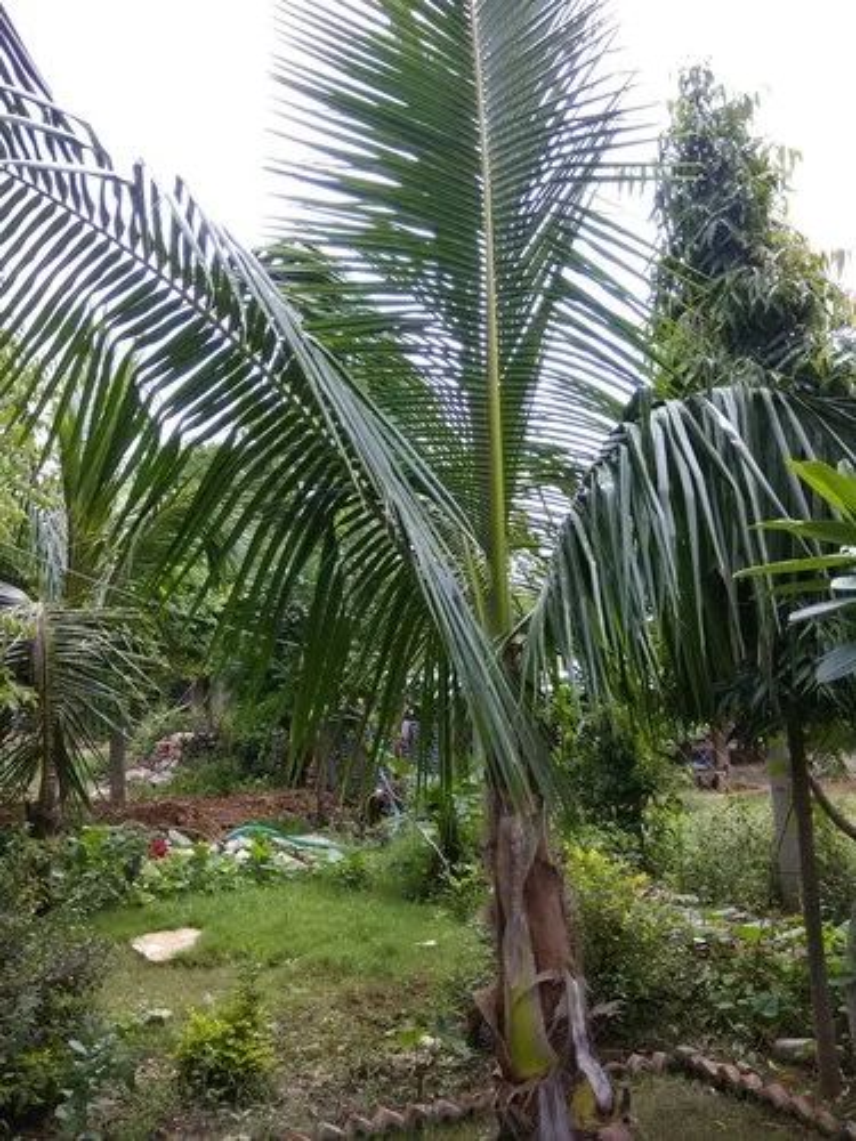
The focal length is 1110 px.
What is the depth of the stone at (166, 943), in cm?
618.4
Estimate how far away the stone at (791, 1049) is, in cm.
426.2
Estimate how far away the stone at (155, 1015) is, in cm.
482.8
